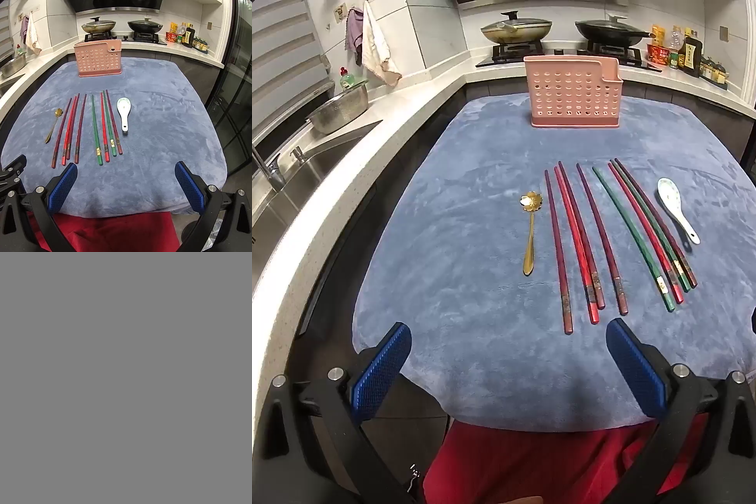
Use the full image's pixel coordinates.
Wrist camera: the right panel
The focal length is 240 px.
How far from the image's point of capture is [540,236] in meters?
0.278

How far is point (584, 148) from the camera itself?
1.213 ft

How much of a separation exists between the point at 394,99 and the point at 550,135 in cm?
59.0

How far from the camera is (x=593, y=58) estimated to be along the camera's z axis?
330mm

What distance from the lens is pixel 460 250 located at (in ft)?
0.936

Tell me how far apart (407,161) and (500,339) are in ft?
1.477

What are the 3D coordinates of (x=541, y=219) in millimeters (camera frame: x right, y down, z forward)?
(47, -40, 292)

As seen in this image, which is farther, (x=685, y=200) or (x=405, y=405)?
(x=405, y=405)

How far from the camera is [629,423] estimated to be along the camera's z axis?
0.151 metres

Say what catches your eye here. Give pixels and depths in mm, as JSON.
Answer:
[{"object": "pink perforated utensil holder", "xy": [573, 91], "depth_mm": 353}, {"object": "white counter", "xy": [357, 163], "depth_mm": 351}, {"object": "blue-grey cloth", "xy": [467, 272], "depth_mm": 266}, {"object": "white ceramic spoon", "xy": [675, 209], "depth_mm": 257}, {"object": "gold spoon", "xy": [529, 232], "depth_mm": 283}]

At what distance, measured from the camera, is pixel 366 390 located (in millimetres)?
63

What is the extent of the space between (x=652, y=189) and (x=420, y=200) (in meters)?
0.355

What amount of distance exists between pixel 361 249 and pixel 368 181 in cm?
11.7

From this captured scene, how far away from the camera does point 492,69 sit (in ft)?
2.178

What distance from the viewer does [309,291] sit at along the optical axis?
0.786 feet

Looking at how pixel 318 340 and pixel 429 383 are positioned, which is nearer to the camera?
pixel 429 383

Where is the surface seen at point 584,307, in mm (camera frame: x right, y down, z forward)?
(80, 55, 221)

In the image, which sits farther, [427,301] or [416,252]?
[416,252]
